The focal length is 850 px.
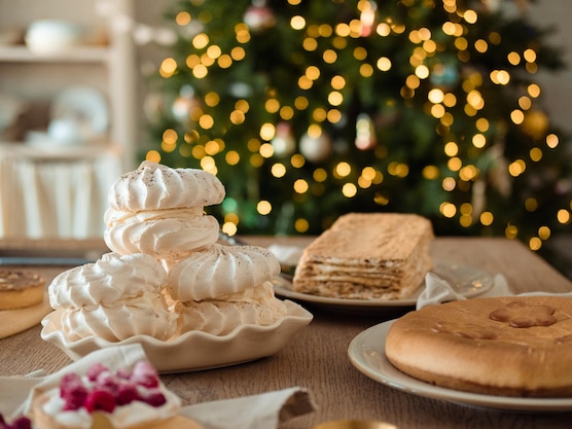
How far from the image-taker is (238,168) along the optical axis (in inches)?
122

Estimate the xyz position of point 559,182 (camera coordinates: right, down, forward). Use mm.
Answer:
(1069, -125, 3337)

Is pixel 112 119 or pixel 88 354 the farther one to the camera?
pixel 112 119

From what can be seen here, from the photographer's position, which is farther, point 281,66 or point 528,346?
point 281,66

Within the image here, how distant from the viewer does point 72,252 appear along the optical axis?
1639 mm

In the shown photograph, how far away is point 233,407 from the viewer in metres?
0.74

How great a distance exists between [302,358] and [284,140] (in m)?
2.14

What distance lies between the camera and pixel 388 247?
1.26m

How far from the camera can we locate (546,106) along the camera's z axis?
13.0ft

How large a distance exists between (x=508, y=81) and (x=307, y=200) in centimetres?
91

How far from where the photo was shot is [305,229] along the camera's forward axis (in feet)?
10.3

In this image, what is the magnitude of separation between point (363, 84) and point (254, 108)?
0.42 meters

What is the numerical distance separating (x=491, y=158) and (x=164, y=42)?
1.43 metres

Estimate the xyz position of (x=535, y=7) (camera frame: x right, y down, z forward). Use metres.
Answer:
(1.16, -0.96, 3.98)

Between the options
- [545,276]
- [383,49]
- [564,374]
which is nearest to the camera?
[564,374]

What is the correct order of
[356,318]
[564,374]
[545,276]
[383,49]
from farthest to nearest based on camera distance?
[383,49]
[545,276]
[356,318]
[564,374]

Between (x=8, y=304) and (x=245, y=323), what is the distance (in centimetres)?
44

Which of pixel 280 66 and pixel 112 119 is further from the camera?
pixel 112 119

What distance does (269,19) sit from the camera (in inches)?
121

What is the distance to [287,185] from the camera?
3147mm

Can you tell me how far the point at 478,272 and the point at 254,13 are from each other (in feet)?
6.15

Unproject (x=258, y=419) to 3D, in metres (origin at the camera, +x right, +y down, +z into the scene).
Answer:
(-0.02, 0.17, 0.71)

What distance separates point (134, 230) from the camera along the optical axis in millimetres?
923
